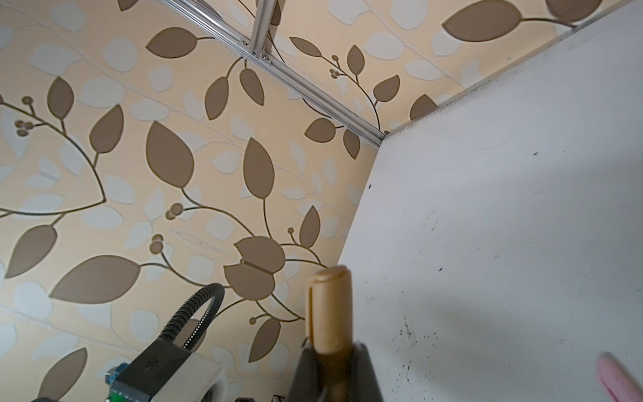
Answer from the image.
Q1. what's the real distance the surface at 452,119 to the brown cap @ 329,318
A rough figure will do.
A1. 0.56 meters

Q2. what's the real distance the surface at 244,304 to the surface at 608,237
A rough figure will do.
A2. 0.69 meters

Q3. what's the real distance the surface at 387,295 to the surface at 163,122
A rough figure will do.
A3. 0.63 meters

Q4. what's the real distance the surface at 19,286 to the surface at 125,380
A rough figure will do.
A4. 0.66 meters

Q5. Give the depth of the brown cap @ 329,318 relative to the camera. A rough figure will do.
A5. 0.08 meters

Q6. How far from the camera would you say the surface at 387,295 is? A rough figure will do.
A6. 0.49 meters

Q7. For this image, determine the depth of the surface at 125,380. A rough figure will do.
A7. 0.14 meters

